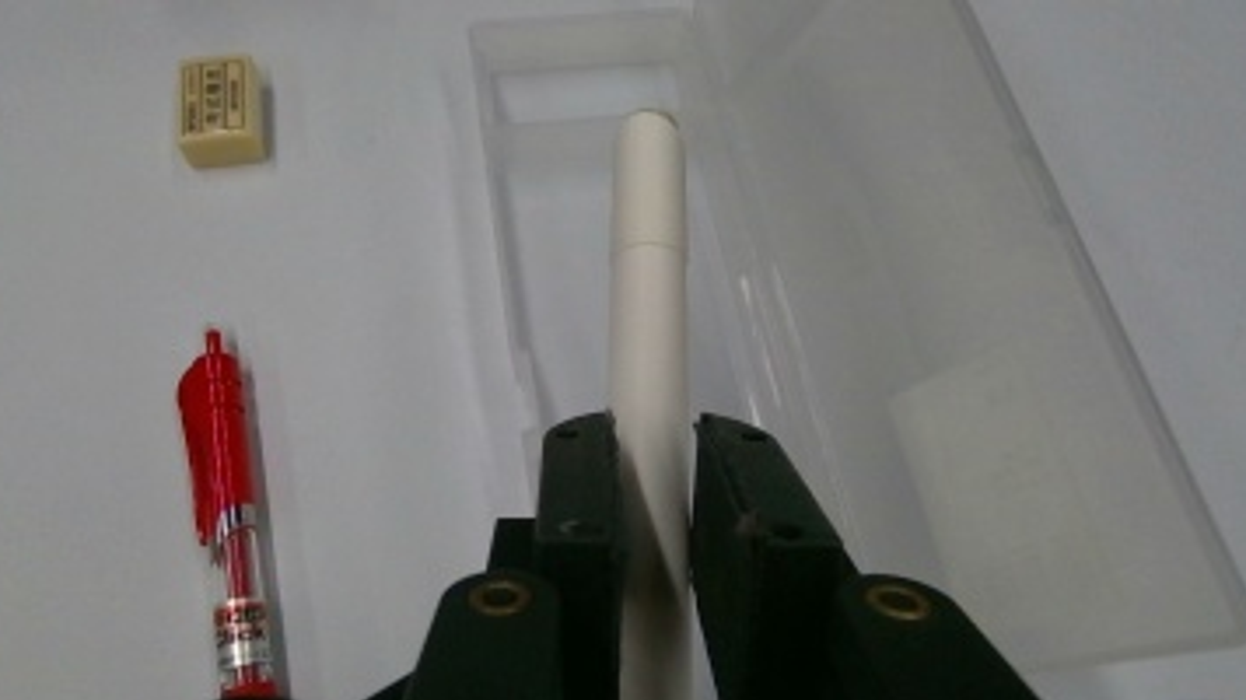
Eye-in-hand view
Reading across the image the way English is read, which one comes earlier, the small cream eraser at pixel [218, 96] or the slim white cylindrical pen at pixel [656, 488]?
the small cream eraser
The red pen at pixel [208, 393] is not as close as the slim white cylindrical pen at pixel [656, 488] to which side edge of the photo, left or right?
right
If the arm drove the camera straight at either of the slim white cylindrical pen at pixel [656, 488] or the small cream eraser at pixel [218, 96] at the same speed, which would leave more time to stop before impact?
the small cream eraser
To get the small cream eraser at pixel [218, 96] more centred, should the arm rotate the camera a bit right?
no
